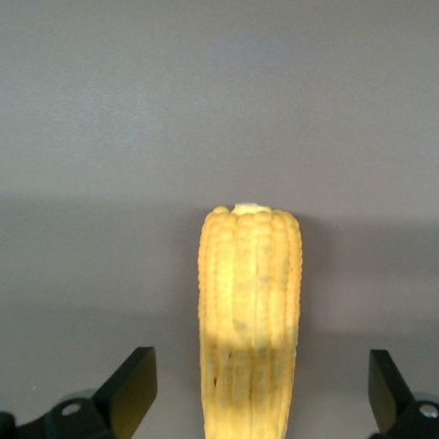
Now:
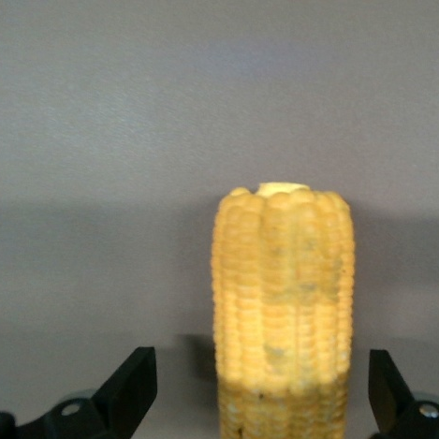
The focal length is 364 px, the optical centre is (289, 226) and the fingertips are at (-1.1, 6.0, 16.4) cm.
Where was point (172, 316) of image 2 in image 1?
[167, 298]
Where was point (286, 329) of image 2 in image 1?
[248, 308]
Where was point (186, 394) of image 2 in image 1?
[176, 355]
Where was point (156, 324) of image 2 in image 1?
[154, 304]
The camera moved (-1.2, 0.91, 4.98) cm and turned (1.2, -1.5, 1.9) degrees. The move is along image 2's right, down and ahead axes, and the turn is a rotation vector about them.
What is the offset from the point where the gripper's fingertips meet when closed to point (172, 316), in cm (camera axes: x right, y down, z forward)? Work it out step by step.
Same point in image 1: (167, 298)
Lens distortion: small
With the camera's turn undone = (167, 298) rotated by (-1.2, 1.5, -1.9) degrees = (180, 309)
Shift in x = 180 - 172 = 8 px, too small to triangulate
Depth ~ 16.2 cm
Right of the camera = (x - centre x) * depth / focal length = (172 - 289) * 16.2 / 364 = -5.2 cm
Down from the camera = (y - centre y) * depth / focal length = (316 - 226) * 16.2 / 364 = 4.0 cm
Offset = (right, down, depth) - fingertips = (-5.2, 4.0, 16.2) - (-1.1, 6.0, 16.4) = (-4.1, -2.0, -0.2) cm
Between the fingers? no
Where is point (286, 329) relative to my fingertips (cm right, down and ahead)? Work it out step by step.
Same point in image 1: (248, 308)
Lens distortion: small
With the camera's turn undone = (248, 308) rotated by (-1.2, 1.5, -1.9) degrees = (260, 317)
Shift in x = 260 - 286 = -26 px
Pixels from centre = 260 - 289 = -29 px
Depth = (focal length * move right - pixels from centre * move ahead) / shift = (364 * (-1.2) - (-29) * 4.98) / (-26) = (-436.8 - (-144.42)) / (-26) = -292.38 / (-26) = 11.2 cm
Right of the camera = (x - centre x) * depth / focal length = (286 - 289) * 11.2 / 364 = -0.1 cm
Down from the camera = (y - centre y) * depth / focal length = (329 - 226) * 11.2 / 364 = 3.2 cm
Offset = (right, down, depth) - fingertips = (-0.1, 3.2, 11.2) - (-1.1, 6.0, 16.4) = (1.0, -2.8, -5.2) cm
Between the fingers? no
